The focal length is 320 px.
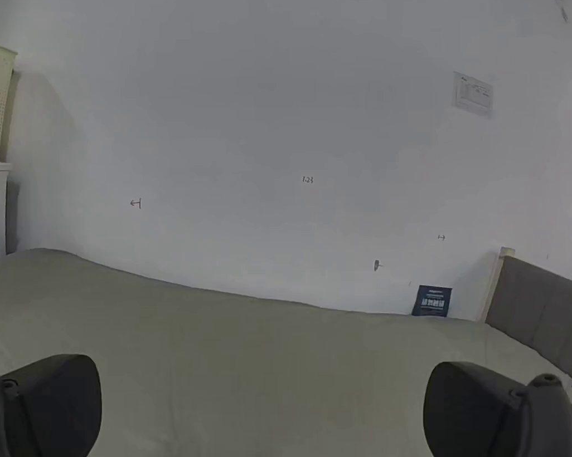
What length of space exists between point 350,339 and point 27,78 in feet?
5.703

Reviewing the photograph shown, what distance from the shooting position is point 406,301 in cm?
129.3

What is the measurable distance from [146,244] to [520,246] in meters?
1.723

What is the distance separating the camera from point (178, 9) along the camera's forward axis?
1.034 meters

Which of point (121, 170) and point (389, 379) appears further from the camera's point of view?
point (121, 170)

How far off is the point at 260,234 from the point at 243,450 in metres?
0.834

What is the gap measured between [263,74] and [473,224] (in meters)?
1.092

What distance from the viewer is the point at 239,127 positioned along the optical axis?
1136 millimetres

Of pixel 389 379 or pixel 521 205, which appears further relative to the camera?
pixel 521 205

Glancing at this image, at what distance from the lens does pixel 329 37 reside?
43.23 inches

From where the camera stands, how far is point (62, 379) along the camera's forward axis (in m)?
0.065

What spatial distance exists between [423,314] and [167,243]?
1130 mm

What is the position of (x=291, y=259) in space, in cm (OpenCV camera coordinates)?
(2.3, 11.9, 122.6)

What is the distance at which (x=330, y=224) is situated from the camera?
1.216 metres

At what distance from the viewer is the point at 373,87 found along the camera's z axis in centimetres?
114.2

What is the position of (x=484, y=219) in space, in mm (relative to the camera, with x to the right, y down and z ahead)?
(901, -33, 1260)

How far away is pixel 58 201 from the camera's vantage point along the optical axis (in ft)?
3.698

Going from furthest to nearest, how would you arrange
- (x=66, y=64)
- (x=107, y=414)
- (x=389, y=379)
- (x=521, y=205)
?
(x=521, y=205)
(x=66, y=64)
(x=389, y=379)
(x=107, y=414)

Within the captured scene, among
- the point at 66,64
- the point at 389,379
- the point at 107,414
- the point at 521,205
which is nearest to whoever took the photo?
the point at 107,414

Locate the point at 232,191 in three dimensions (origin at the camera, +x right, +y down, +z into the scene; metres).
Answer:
(-0.202, -0.138, 1.171)

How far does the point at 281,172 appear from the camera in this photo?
117.2cm

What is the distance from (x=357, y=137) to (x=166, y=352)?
0.983 metres

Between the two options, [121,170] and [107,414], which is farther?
[121,170]
